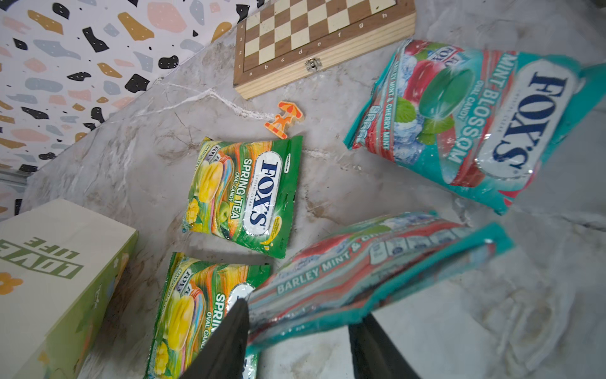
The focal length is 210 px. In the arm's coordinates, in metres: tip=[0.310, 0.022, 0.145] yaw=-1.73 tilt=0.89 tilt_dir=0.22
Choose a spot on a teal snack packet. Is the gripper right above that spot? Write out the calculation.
Teal snack packet: pixel (468, 115)
Spot straight below the gripper: (296, 309)
Offset right in the image ≈ 0.109 m
Offset up in the image ≈ 0.121 m
Image right, in the arm's axes = (cos(yaw), sin(yaw)) = (cos(-1.73), sin(-1.73)) = (-0.159, -0.987)
Image up, in the arm's axes = (-sin(yaw), cos(yaw)) = (0.987, -0.159)
Move = offset right × image right + offset up × image up = 0.109 × (-0.159, -0.987) + 0.121 × (0.987, -0.159) = (0.102, -0.127) m
Target = tip + move = (0.310, 0.022) + (0.102, -0.127) = (0.412, -0.105) m
Distance to move = √(0.102² + (-0.127)²) = 0.163 m
Lined up (within 0.02 m)? 0.163 ≥ 0.02, so no
